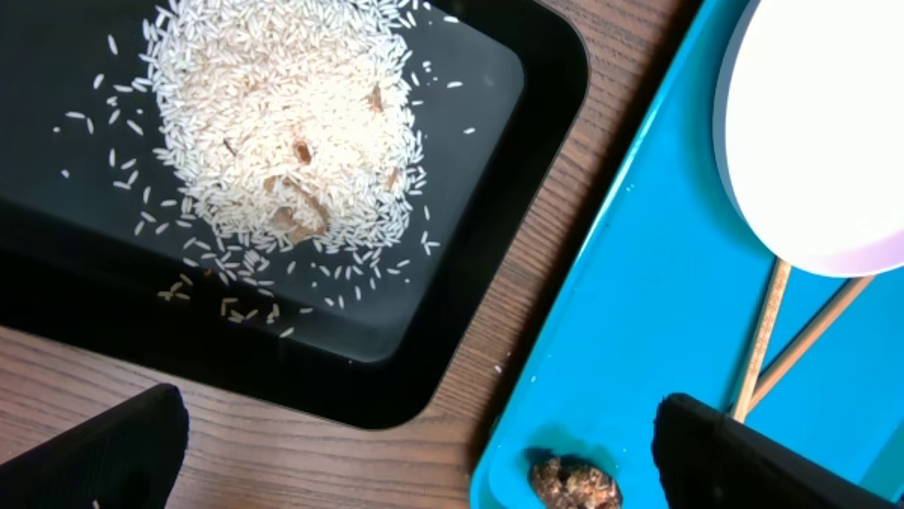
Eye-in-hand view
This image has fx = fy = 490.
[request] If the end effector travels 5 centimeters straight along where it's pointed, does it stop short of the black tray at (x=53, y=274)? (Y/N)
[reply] Y
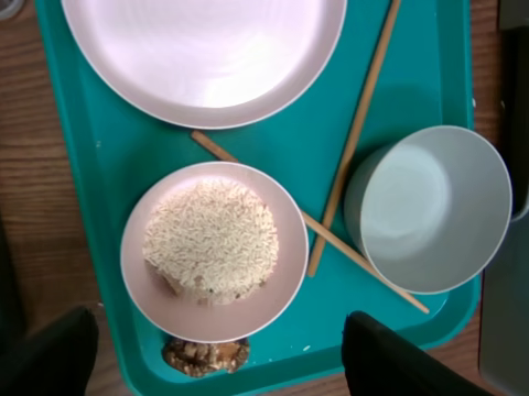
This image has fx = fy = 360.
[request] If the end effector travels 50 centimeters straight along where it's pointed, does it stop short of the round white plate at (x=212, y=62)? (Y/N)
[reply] N
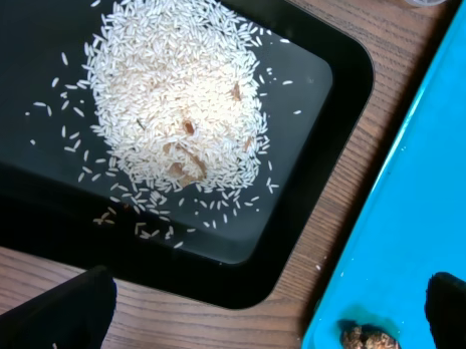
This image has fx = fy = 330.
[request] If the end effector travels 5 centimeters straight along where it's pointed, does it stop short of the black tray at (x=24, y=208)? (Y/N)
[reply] Y
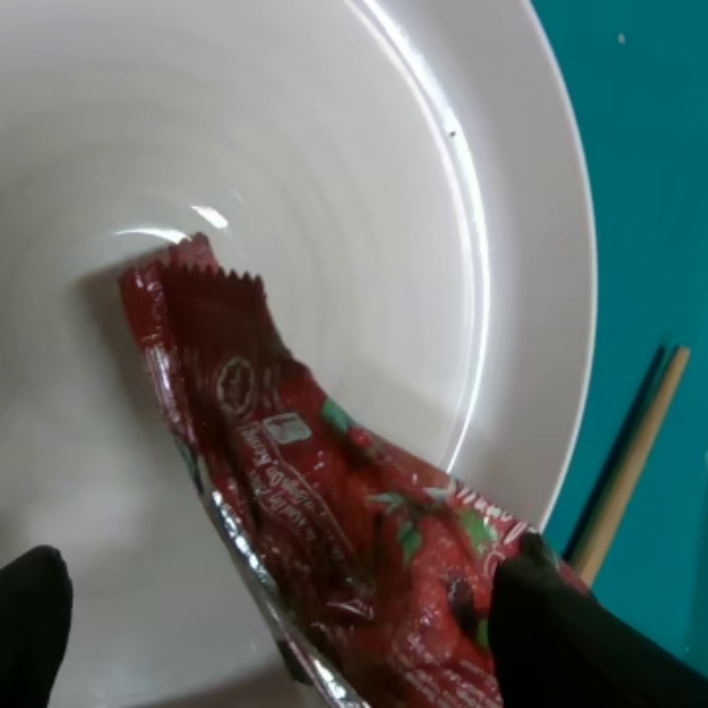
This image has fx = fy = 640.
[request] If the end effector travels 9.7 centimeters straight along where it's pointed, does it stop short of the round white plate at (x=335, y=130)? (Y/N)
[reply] N
